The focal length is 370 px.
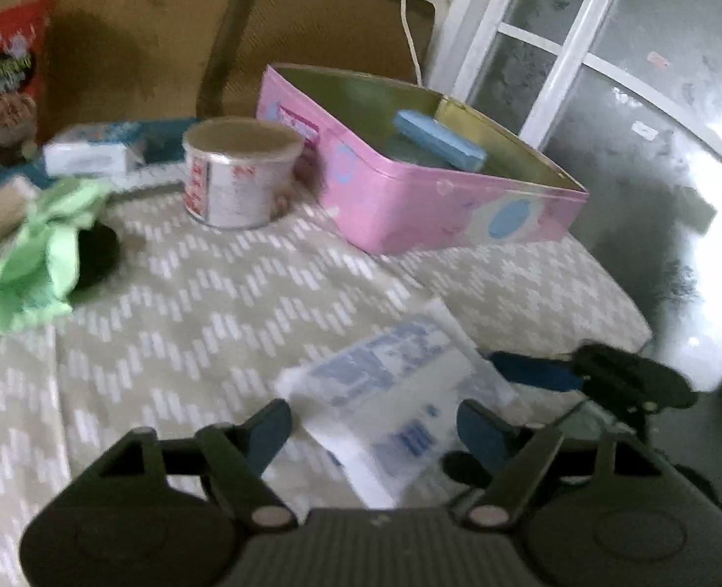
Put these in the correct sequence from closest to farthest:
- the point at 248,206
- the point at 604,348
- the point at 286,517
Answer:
1. the point at 286,517
2. the point at 604,348
3. the point at 248,206

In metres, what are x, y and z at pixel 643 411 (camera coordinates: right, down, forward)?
(0.142, 0.058, 0.136)

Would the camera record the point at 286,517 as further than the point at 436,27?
No

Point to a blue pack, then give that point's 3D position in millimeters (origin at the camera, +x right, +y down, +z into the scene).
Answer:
[439,139], at (92, -187, 407)

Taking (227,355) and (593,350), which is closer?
(227,355)

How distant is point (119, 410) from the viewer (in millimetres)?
126

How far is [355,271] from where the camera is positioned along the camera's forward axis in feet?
0.748

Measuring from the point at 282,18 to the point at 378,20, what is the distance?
15.4 centimetres

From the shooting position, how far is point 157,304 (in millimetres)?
170

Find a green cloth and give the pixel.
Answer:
(34, 256)

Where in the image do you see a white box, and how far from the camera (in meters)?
[90,151], 0.224 meters

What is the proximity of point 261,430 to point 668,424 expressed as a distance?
0.187 metres

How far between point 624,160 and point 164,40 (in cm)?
64.3

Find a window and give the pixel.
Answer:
(592,79)

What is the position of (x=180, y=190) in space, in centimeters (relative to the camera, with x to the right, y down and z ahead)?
(-13.7, -7.9, 24.6)

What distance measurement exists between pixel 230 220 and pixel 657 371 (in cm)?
27.9

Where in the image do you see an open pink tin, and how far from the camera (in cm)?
(419,189), 21.8 cm

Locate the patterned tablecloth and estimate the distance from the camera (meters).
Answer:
[198, 302], 0.178 meters

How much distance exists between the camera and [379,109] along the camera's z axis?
50.2 cm

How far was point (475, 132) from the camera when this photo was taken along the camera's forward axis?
0.487 m

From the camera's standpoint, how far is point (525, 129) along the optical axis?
0.499 metres

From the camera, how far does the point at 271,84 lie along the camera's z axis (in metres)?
0.343

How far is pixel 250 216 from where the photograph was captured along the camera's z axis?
22.6 cm
